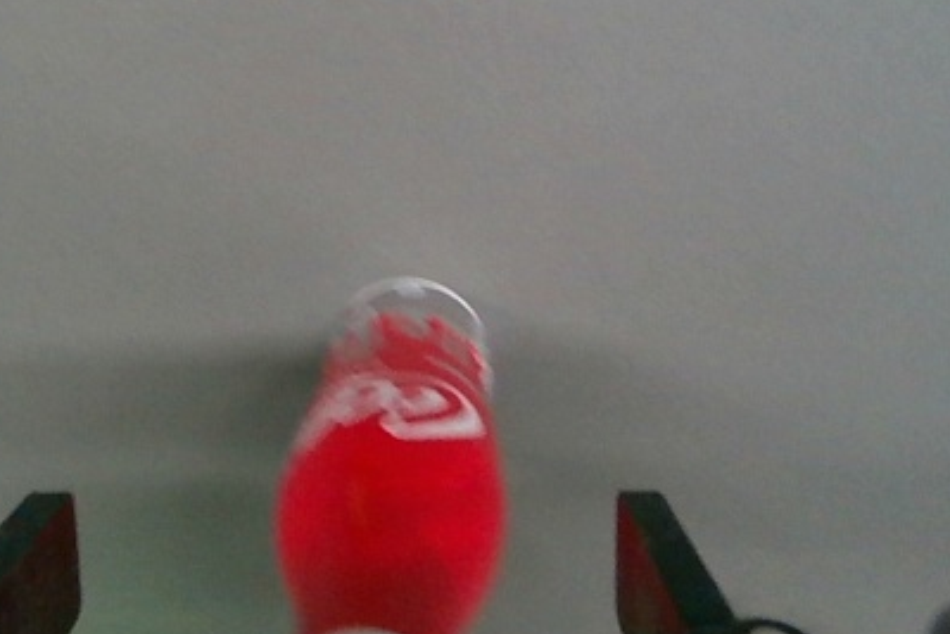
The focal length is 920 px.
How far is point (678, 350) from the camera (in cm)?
30.8
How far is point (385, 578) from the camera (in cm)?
15.1
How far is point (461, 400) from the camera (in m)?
0.20
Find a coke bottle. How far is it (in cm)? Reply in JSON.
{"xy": [388, 540], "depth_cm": 15.9}
